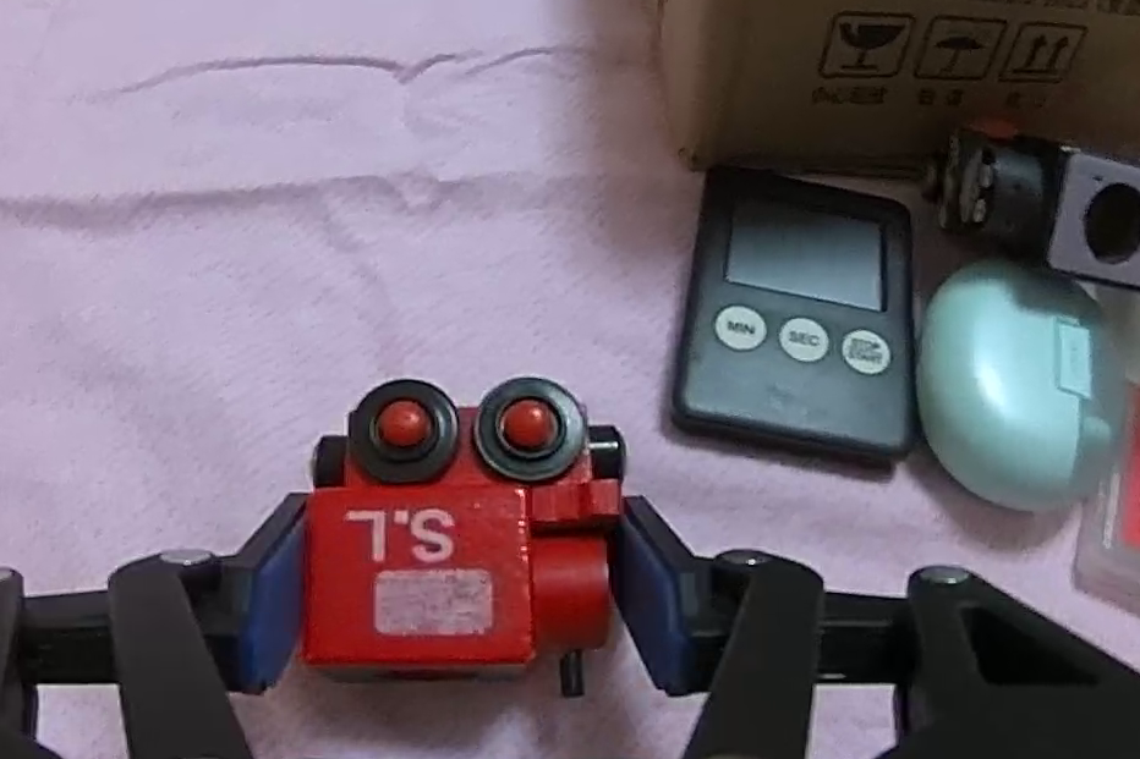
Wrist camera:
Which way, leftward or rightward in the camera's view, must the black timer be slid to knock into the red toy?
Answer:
Leftward
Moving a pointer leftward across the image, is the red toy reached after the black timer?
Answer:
Yes
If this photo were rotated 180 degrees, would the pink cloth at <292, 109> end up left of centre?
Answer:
No
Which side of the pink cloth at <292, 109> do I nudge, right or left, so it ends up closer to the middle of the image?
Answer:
Left
